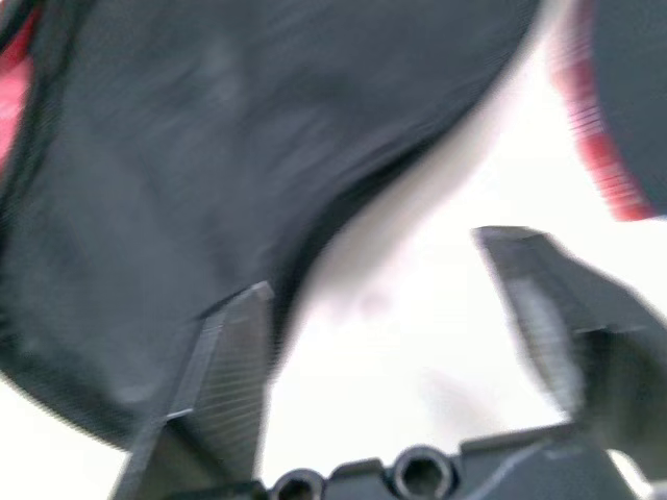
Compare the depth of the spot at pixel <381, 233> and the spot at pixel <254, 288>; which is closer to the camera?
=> the spot at pixel <254, 288>
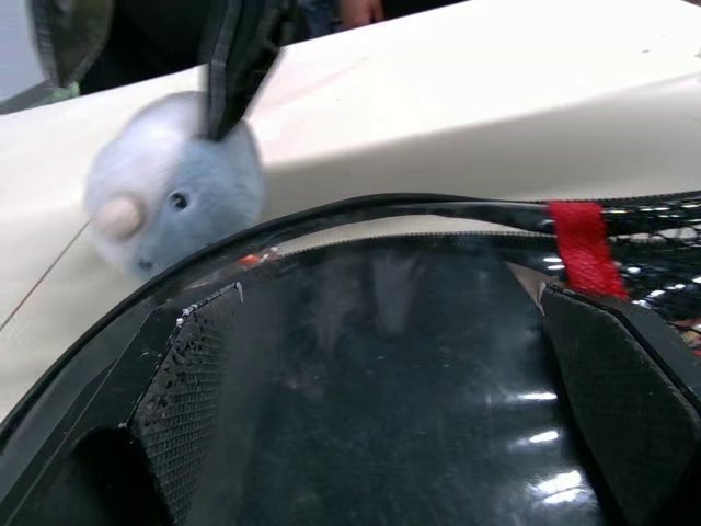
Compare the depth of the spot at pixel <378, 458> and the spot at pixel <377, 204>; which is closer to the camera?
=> the spot at pixel <378, 458>
